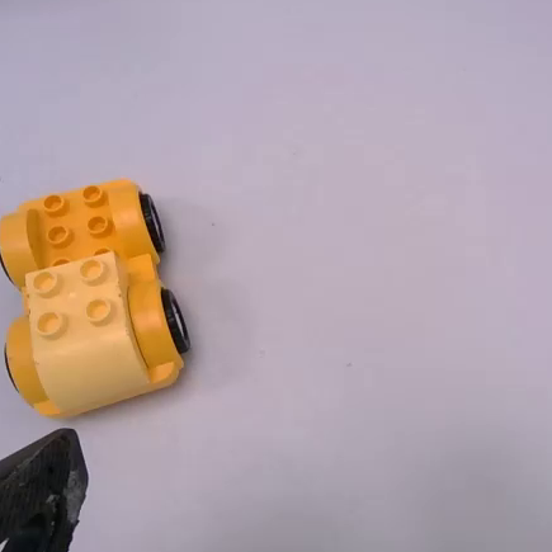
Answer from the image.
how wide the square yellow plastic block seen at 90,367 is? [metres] 0.033 metres
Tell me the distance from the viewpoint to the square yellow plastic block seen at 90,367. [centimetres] 16.8 centimetres
